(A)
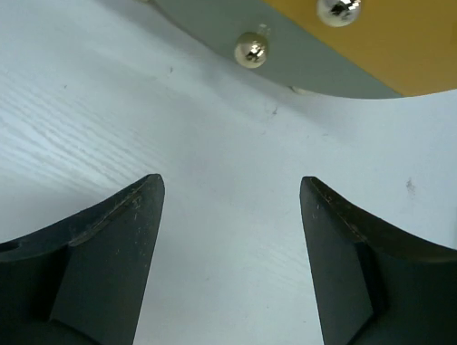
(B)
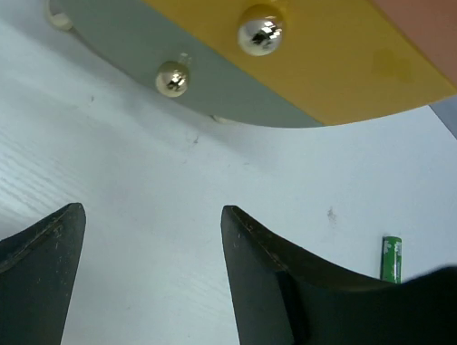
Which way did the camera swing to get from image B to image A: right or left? left
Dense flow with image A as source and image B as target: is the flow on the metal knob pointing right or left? left
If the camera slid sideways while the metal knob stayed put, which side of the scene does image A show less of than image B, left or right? right
